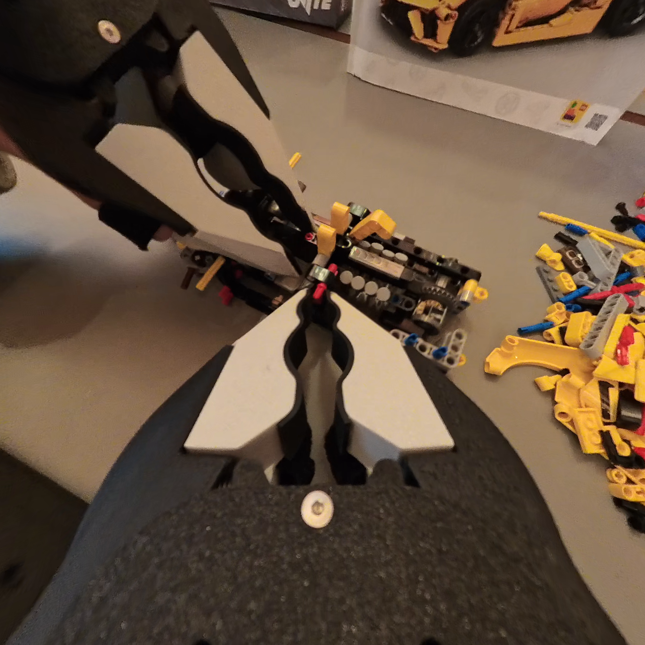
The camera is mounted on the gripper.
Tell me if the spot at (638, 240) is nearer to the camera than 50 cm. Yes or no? Yes.
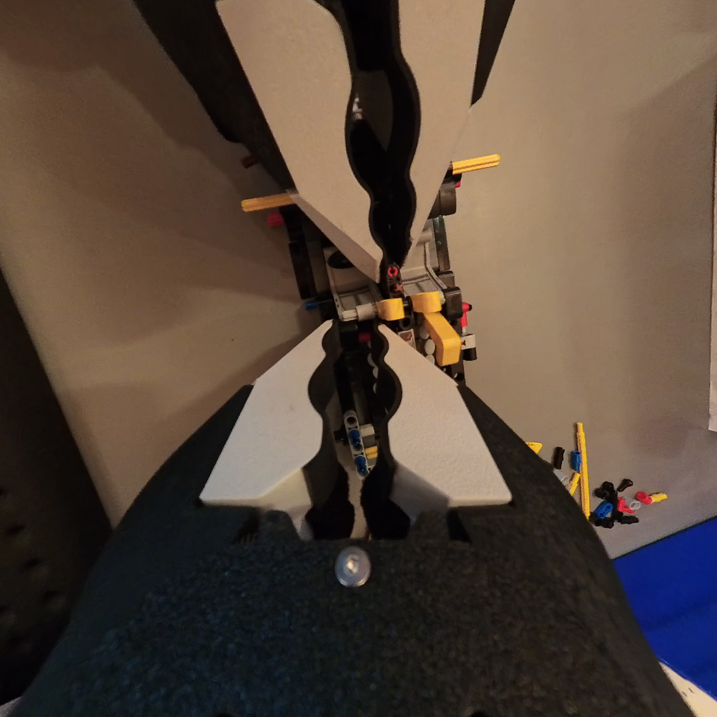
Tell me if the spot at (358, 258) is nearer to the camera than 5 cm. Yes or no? No.
